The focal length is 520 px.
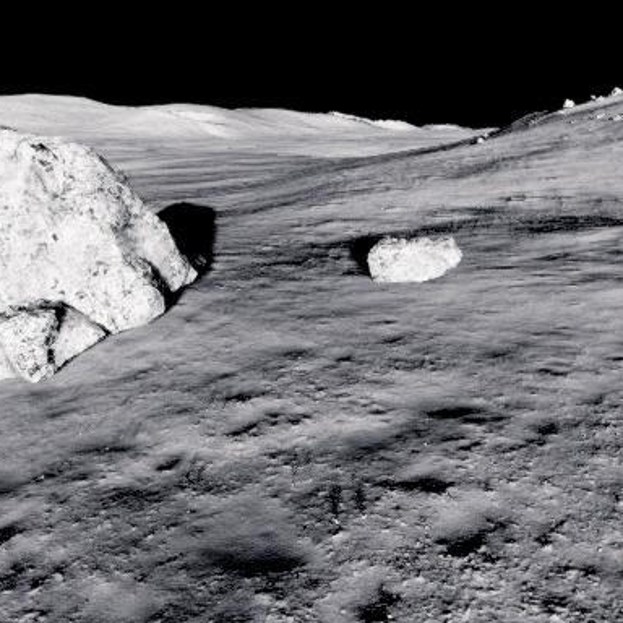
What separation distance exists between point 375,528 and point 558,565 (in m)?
1.97

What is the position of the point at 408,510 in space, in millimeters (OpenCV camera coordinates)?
(1185, 2395, 6866)

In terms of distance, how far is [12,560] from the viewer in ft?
23.2

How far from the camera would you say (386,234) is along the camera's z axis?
2257 cm

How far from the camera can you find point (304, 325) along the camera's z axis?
13154mm

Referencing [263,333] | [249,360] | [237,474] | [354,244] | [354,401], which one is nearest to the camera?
[237,474]

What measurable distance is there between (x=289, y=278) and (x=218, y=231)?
39.2 ft

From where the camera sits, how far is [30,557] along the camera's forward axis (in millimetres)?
7042

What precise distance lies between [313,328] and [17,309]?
7.23 metres

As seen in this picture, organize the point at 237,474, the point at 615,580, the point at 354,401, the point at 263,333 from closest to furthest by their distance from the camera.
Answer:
1. the point at 615,580
2. the point at 237,474
3. the point at 354,401
4. the point at 263,333

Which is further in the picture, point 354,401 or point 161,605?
point 354,401

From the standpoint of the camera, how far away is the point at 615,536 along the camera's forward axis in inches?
249

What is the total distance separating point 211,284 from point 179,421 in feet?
27.9

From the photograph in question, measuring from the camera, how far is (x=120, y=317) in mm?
13755

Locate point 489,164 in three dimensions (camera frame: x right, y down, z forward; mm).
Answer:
(13331, -11199, 38083)

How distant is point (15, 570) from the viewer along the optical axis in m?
6.88

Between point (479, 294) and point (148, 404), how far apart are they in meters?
8.89

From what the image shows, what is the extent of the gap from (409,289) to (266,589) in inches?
410

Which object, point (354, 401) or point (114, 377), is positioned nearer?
point (354, 401)

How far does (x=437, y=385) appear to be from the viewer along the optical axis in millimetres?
9748

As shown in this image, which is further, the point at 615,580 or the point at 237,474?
the point at 237,474

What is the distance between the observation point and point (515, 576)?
232 inches

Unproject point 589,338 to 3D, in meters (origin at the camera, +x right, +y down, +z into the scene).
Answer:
(5.85, 0.48, 11.23)
